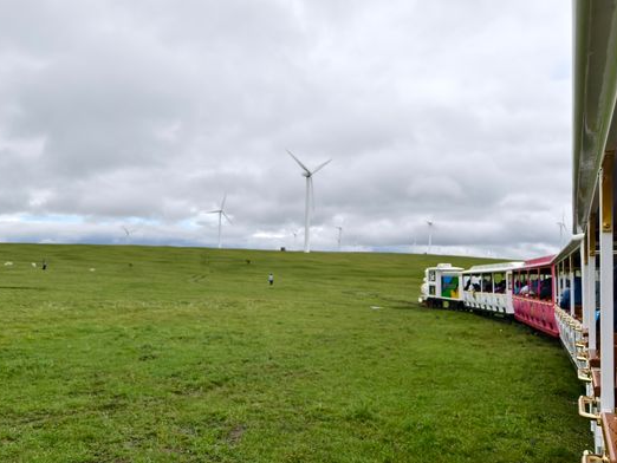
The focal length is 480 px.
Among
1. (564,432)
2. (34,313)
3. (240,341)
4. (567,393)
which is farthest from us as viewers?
(34,313)

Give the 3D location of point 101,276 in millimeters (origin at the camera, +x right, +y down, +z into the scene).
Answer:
(-22704, 5005, 51713)

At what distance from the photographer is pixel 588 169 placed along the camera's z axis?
421cm

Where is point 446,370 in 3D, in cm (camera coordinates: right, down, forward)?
(346, 350, 1193)

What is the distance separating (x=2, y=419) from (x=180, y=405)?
9.32 ft

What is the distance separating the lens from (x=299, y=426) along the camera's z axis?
7609 mm

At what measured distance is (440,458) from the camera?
6311mm

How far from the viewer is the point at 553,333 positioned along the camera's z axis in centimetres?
1618

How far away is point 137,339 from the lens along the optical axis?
15.7 metres

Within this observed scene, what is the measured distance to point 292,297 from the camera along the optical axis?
123ft

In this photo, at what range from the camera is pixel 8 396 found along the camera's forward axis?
355 inches

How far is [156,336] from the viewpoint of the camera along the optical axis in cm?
1649

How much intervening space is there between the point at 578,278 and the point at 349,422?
11213 millimetres

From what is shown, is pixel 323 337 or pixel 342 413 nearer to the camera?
pixel 342 413

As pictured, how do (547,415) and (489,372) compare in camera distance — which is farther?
(489,372)

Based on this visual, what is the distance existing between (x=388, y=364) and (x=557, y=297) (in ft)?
22.9

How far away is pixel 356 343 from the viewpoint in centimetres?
1620

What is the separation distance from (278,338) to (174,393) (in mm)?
7555

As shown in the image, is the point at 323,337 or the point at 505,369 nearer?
the point at 505,369

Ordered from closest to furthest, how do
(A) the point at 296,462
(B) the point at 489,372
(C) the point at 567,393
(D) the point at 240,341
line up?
(A) the point at 296,462
(C) the point at 567,393
(B) the point at 489,372
(D) the point at 240,341

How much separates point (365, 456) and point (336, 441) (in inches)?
27.1

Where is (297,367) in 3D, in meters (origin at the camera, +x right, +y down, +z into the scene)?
(-0.29, 3.52, 12.15)

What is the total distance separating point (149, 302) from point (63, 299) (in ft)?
16.7
